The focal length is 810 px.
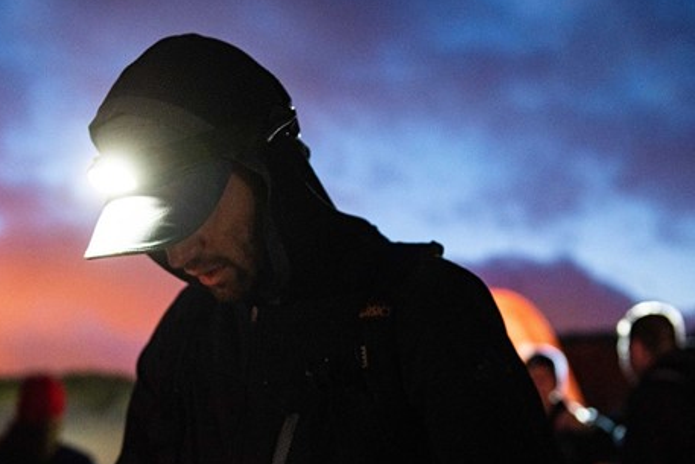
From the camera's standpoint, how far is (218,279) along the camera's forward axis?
1935 millimetres

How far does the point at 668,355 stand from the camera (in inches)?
172

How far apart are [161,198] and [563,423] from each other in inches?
162

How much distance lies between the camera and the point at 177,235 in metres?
1.82

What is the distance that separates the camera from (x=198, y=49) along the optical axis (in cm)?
208

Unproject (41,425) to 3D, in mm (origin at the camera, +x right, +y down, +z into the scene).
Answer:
(-1904, 1202, 5001)

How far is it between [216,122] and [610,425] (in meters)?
4.44

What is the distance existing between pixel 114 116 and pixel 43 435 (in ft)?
12.0

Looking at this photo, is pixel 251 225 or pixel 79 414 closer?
pixel 251 225

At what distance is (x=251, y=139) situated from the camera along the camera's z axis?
197 cm

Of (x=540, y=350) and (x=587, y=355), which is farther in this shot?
(x=587, y=355)

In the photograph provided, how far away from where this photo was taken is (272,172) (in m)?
1.97

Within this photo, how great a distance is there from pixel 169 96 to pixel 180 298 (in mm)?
529

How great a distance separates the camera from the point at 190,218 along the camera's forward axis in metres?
1.84

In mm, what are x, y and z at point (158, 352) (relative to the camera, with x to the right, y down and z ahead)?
(-473, 301, 2023)

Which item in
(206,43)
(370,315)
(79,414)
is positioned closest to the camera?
(370,315)

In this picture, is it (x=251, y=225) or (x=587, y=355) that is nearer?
(x=251, y=225)

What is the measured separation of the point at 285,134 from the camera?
2085 mm

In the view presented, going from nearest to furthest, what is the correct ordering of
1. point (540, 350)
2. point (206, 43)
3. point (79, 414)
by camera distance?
1. point (206, 43)
2. point (540, 350)
3. point (79, 414)

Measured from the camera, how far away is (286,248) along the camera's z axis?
74.9 inches

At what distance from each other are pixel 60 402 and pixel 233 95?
377cm

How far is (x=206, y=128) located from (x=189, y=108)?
6cm

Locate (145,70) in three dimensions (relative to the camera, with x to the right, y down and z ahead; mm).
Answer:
(-500, -398, 2002)
